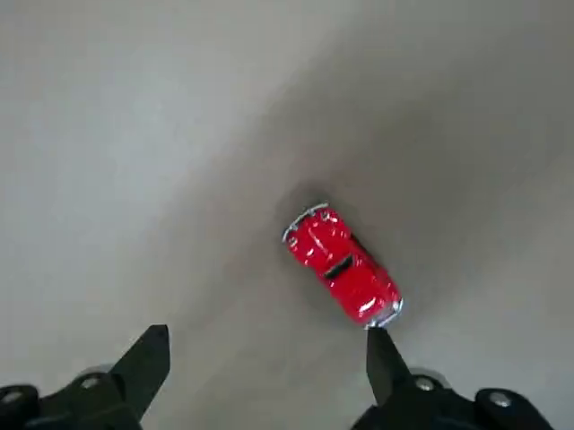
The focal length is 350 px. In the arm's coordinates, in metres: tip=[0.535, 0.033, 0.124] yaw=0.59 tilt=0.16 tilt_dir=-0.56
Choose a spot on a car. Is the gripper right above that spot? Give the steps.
Car: at (342, 265)
Where the gripper would land: (270, 240)
Error right in the image ~ 0.051 m
Error up in the image ~ -0.010 m
Image right, in the arm's axes = (cos(yaw), sin(yaw)) = (cos(0.59), sin(0.59)) = (0.831, 0.556)
Image up, in the arm's axes = (-sin(yaw), cos(yaw)) = (-0.556, 0.831)
Move = error right * image right + error up * image up = 0.051 * (0.831, 0.556) + (-0.010) * (-0.556, 0.831) = (0.048, 0.020) m
Goal = tip + move = (0.535, 0.033) + (0.048, 0.020) = (0.583, 0.053) m
Distance to move = sqrt(0.048**2 + 0.020**2) = 0.052 m
Lined up (within 0.02 m)? 0.052 >= 0.02, so no
